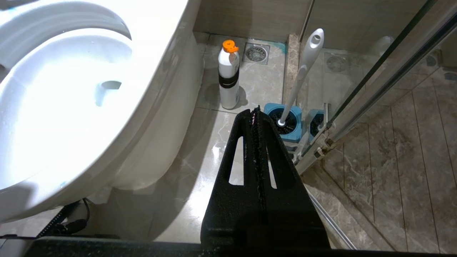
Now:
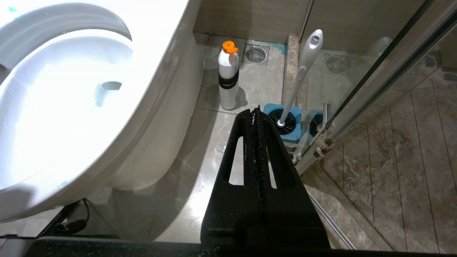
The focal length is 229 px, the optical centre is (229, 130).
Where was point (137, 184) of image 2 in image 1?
[137, 183]
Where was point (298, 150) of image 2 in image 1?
[299, 149]
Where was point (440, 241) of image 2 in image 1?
[441, 241]
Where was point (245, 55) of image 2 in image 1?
[245, 54]
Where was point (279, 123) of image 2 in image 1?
[279, 123]
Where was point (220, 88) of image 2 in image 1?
[221, 87]
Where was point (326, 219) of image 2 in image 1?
[327, 219]
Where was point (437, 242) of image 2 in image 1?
[438, 242]
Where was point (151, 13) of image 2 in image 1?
[150, 12]
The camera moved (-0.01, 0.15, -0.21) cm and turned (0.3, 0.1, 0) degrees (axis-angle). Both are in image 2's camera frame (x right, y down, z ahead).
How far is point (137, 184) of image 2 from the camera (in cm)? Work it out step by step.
Same point in image 1: (137, 183)
Lens distortion: small
Without the rotation = (137, 183) rotated by (-0.3, -0.1, 0) degrees = (136, 184)
Parallax in x = 136 - 137 = -1 px, too small to triangulate
Depth by eye: about 66.2 cm
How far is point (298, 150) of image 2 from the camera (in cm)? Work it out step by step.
Same point in image 1: (299, 149)
Lens distortion: small
Without the rotation = (299, 149) rotated by (-0.3, -0.1, 0) degrees = (299, 150)
Parallax in x = 299 - 298 = 1 px, too small to triangulate
Depth by eye: about 58.3 cm
